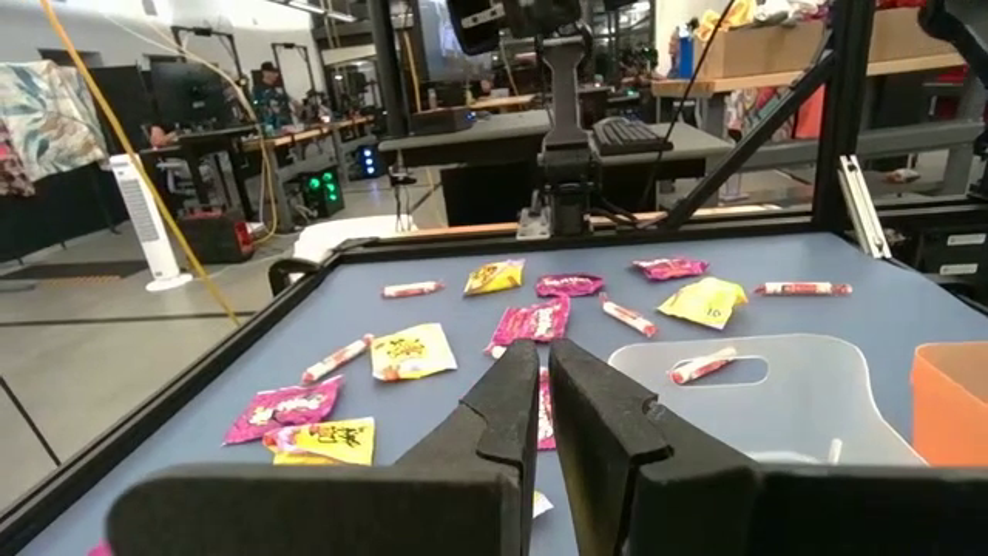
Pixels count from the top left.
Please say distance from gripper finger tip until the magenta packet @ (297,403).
approximately 36.5 cm
